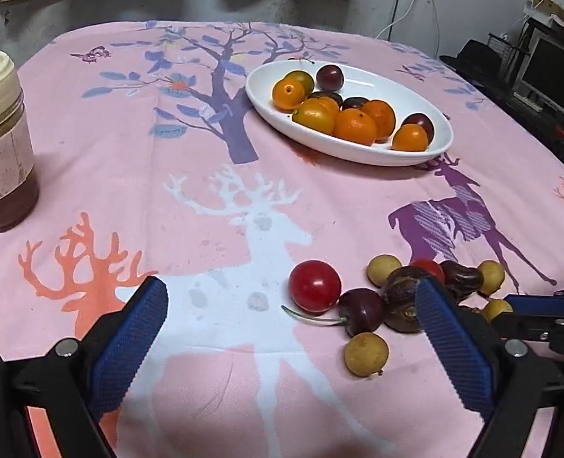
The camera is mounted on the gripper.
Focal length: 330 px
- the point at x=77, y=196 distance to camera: 21.7 centimetres.
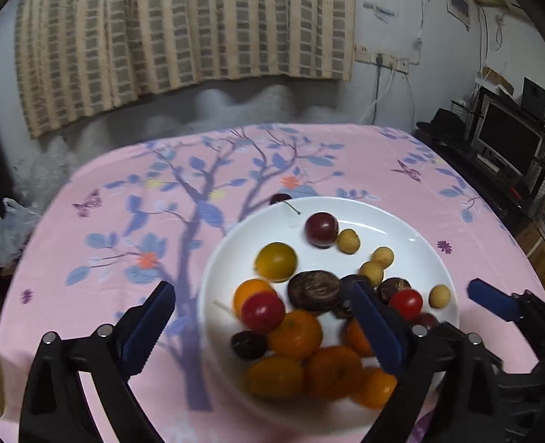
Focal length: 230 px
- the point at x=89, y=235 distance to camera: 24.8 centimetres.
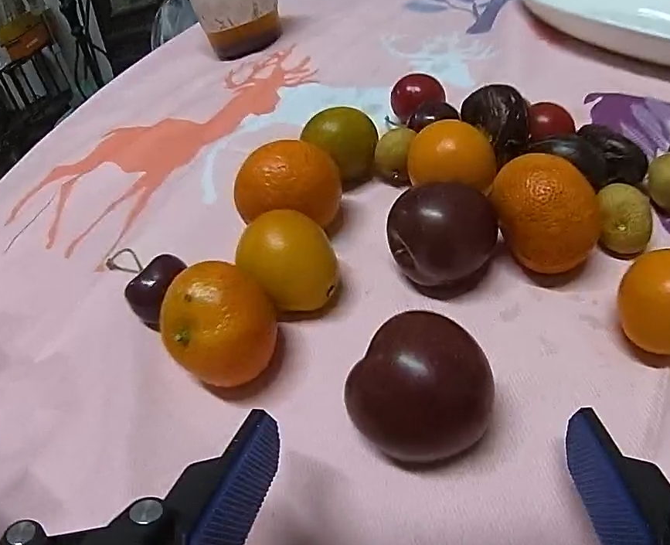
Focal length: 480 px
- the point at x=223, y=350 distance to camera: 14.5 centimetres.
